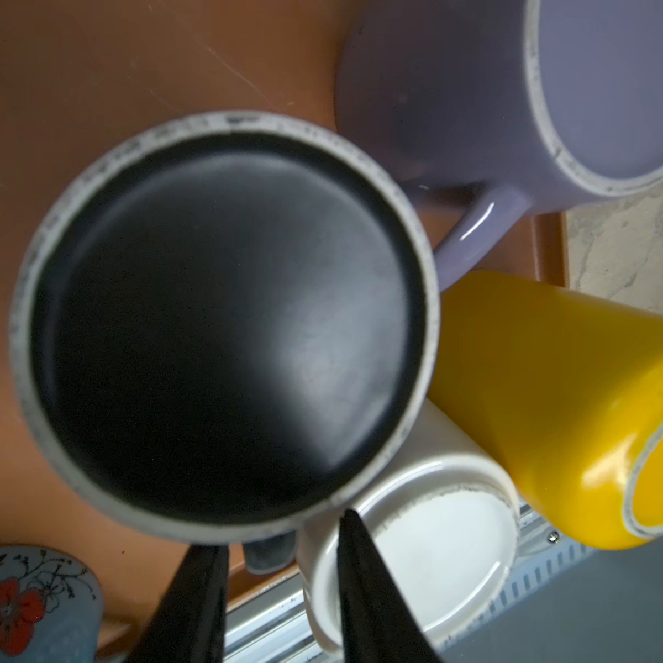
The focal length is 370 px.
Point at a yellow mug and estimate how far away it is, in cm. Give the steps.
Pixel: (601, 396)
Edge pixels: (550, 522), (612, 303)
Size in the image = √((612 − 550)² + (522 − 303)²) = 228 px
True size ≈ 7.5 cm
Distance = focal length × true size ÷ size in the image = 370 × 7.5 ÷ 228 = 12.2 cm
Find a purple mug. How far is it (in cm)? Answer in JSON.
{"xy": [539, 104], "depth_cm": 8.1}
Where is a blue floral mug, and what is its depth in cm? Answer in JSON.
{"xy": [12, 601], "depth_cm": 14.8}
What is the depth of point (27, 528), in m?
0.169
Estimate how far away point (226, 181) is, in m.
0.064
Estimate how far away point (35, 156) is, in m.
0.132
